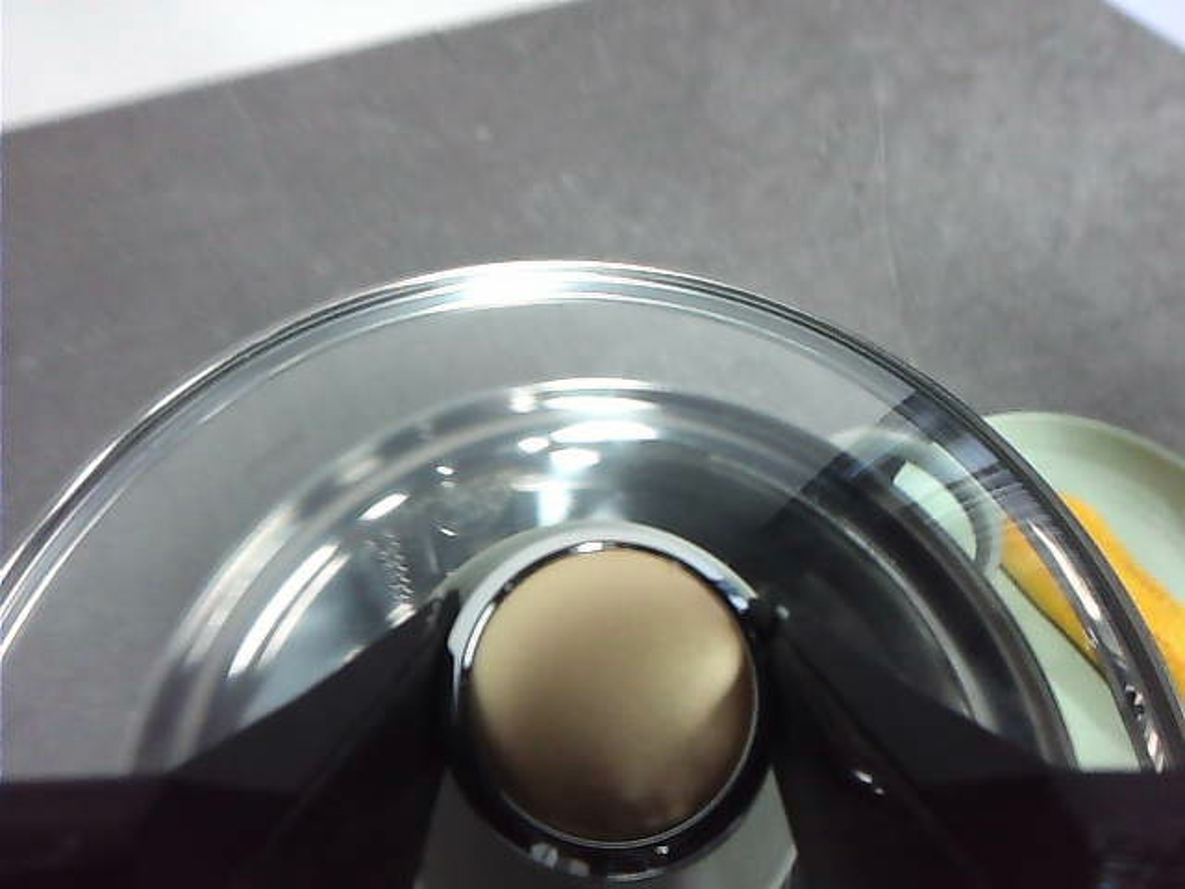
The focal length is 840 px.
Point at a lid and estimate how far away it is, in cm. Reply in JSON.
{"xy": [289, 504], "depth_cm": 17.7}
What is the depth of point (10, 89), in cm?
52.5
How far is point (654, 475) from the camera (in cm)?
18.1
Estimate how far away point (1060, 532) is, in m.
0.170
